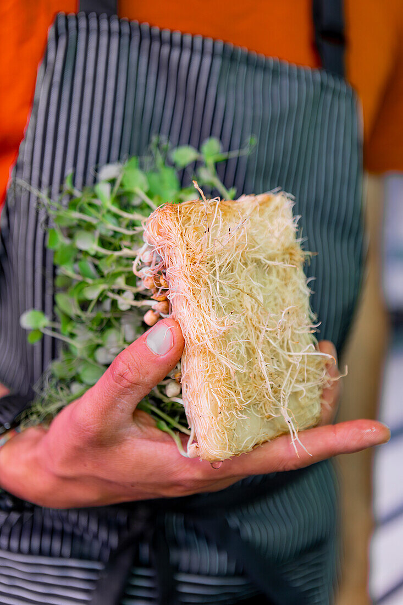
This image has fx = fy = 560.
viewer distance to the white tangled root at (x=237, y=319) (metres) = 0.261
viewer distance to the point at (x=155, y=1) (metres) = 0.389
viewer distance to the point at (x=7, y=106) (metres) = 0.365
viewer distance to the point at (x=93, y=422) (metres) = 0.273
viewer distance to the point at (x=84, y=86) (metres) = 0.358
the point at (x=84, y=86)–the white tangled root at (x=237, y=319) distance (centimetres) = 19.7
